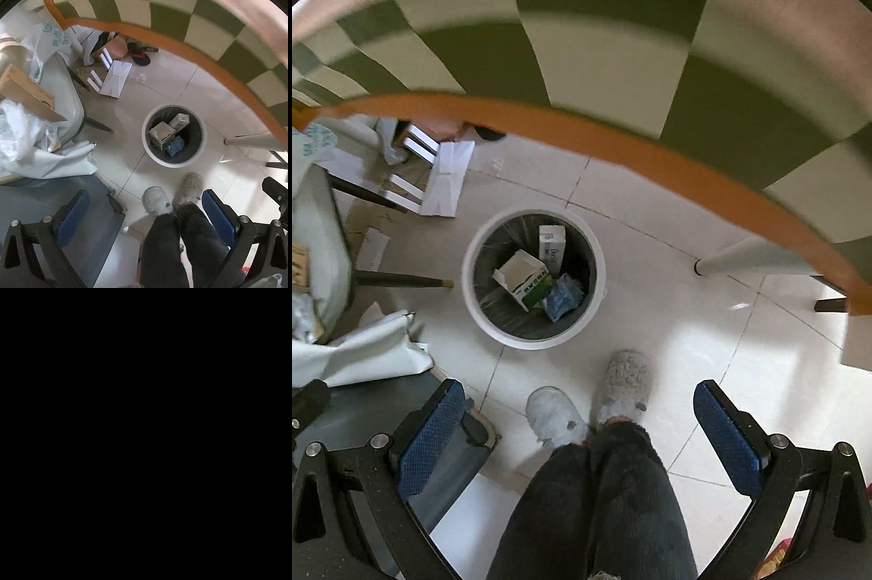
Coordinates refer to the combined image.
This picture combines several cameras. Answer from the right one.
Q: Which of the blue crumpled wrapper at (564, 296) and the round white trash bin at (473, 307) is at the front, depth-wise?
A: round white trash bin
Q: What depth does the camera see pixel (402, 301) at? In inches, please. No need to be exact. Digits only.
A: 30
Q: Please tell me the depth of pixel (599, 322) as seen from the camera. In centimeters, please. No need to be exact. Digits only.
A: 70
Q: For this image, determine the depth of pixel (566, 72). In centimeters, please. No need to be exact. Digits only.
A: 12
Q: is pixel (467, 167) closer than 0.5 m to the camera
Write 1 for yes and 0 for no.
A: 0
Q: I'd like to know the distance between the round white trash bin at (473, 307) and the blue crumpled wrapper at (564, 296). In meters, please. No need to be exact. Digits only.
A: 0.20
